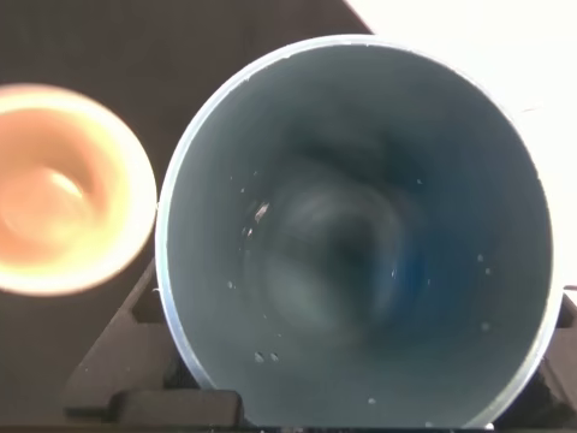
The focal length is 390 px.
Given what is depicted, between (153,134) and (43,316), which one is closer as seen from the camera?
(43,316)

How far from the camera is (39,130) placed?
0.598 ft

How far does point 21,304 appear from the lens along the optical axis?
0.24 metres

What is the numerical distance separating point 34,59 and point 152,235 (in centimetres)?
13.0

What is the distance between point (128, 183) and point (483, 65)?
0.45 m

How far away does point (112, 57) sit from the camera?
0.896 feet

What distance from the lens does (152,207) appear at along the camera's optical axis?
0.18m

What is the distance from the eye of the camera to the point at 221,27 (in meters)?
0.32

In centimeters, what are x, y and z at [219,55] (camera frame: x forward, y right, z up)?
(31.6, -5.5, 12.8)

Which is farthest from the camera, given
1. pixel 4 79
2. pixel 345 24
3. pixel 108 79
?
pixel 345 24

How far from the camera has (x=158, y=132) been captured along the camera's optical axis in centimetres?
28.8

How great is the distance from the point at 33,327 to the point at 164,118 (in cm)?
16.1

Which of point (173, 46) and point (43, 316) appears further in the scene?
point (173, 46)

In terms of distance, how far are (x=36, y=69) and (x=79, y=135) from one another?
102mm

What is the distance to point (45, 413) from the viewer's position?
24.6cm

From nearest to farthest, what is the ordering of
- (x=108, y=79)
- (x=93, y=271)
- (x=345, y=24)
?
(x=93, y=271) → (x=108, y=79) → (x=345, y=24)

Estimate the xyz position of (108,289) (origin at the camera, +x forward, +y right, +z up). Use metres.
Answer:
(0.269, -0.121, -0.049)

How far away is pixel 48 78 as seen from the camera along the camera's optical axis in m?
0.25

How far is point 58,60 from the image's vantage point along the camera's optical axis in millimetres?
256

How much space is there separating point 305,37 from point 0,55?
0.774 ft

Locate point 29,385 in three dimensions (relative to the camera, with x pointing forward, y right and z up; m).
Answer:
(0.244, -0.158, -0.103)

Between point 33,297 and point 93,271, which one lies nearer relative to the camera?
point 93,271
